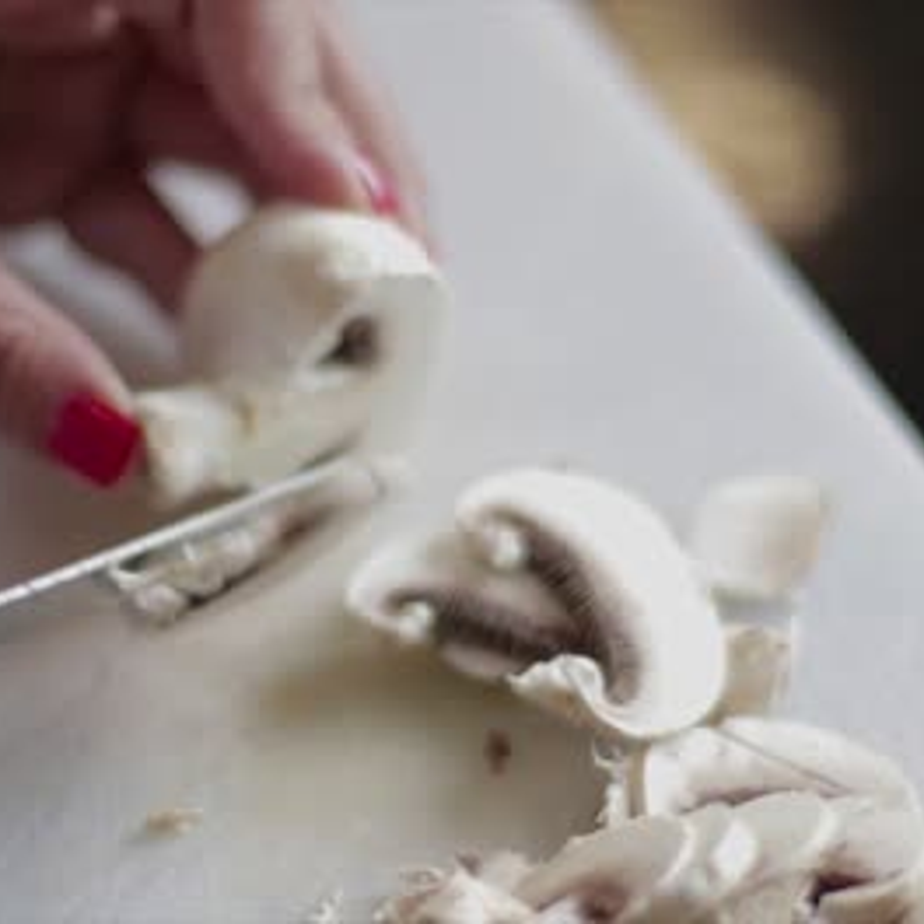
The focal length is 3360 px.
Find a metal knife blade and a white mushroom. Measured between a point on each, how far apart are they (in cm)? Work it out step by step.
Metal knife blade: pixel (71, 586), depth ≈ 44.7 cm
White mushroom: pixel (295, 351), depth ≈ 45.7 cm
Gap across the image ≈ 4.3 cm
Depth gap = 45.7 - 44.7 = 1.0 cm
Straight-line distance = √(gap across the image² + depth gap²) = √(4.3² + 1.0²) = 4.4 cm
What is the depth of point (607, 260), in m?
0.52
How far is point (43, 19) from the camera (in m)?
0.50
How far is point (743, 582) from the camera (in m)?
0.46
